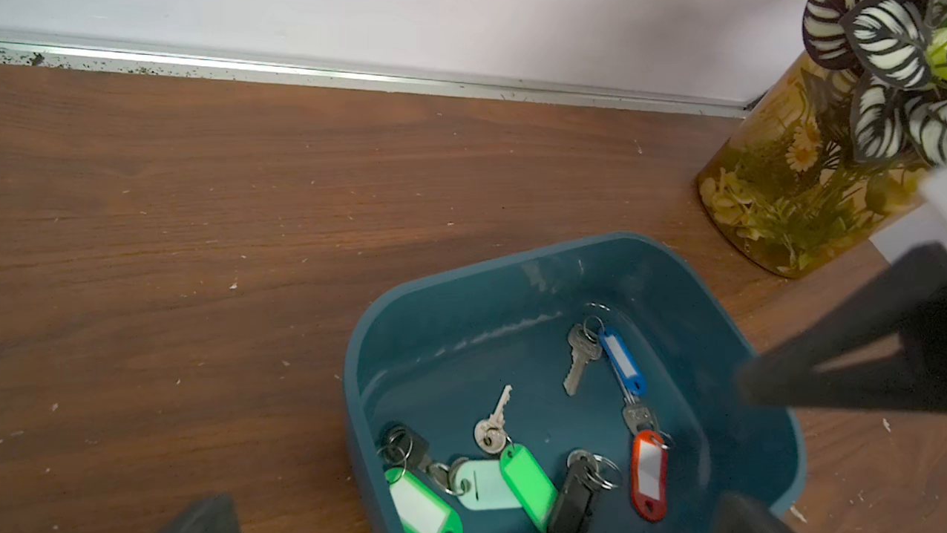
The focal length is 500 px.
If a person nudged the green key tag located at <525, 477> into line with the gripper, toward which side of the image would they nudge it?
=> left
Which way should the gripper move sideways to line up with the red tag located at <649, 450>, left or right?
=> right
